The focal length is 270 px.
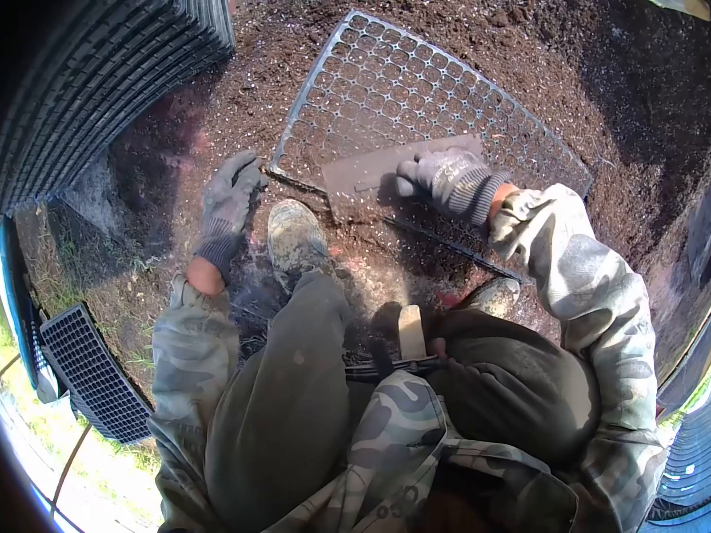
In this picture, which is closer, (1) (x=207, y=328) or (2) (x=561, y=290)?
(2) (x=561, y=290)

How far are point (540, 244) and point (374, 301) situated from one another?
34.4 centimetres

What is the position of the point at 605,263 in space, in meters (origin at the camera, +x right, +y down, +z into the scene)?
(0.228, -0.004, 0.173)

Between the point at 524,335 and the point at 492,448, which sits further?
the point at 524,335

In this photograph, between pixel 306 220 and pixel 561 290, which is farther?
pixel 306 220

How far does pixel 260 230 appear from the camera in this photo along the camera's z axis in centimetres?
44.8

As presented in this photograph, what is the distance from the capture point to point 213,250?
281 millimetres

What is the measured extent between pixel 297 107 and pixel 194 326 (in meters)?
0.305

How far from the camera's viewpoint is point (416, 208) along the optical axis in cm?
39.1

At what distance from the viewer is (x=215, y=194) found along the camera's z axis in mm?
286

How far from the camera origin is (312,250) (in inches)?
16.40

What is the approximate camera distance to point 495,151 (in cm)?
35.3

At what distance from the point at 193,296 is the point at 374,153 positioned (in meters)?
0.294

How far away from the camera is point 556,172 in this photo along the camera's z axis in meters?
0.362

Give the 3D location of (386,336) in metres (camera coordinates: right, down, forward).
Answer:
(0.062, 0.145, 0.547)

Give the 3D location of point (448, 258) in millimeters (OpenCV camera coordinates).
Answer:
(159, -15, 454)

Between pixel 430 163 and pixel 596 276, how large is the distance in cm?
21.7

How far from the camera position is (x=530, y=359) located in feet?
0.662

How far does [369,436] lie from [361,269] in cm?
34.3

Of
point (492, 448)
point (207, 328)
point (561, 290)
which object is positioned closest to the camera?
point (492, 448)

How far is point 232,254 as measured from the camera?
1.028 ft

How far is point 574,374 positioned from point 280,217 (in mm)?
411

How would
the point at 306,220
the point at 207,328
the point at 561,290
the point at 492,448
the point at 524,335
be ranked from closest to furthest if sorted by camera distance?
the point at 492,448 < the point at 561,290 < the point at 524,335 < the point at 207,328 < the point at 306,220
